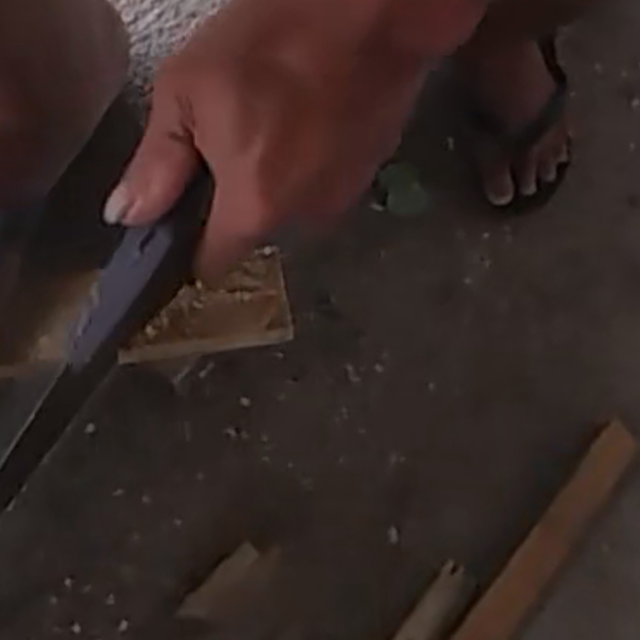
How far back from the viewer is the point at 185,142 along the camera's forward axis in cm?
34.3

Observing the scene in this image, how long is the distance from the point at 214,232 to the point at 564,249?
73.5cm

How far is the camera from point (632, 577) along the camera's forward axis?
92.8 centimetres

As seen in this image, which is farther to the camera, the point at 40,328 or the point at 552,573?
the point at 552,573

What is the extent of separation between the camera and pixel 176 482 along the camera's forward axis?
928mm

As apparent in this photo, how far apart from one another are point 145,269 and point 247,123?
0.073 m

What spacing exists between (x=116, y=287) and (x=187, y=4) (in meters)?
0.237

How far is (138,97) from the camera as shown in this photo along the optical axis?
52.2cm

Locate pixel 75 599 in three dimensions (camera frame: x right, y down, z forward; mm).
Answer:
(-222, 252, 883)

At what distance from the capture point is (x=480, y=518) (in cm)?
93.0

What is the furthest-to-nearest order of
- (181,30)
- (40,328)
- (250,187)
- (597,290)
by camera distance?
(597,290)
(181,30)
(40,328)
(250,187)

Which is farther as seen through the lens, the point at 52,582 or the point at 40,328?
the point at 52,582

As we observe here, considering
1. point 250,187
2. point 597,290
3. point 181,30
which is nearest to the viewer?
point 250,187

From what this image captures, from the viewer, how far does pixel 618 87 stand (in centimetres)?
111.4

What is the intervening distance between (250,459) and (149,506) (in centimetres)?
10.6

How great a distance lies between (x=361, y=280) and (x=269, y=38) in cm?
69.4

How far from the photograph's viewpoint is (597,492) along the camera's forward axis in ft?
3.102

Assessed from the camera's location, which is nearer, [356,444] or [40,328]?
[40,328]

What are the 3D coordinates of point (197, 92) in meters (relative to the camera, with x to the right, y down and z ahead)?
(-0.042, -0.078, 0.331)

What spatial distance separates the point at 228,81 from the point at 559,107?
801mm

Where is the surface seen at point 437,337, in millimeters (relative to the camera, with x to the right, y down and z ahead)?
(114, 17, 985)

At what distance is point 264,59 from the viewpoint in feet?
1.072

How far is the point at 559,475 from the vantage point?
0.947m
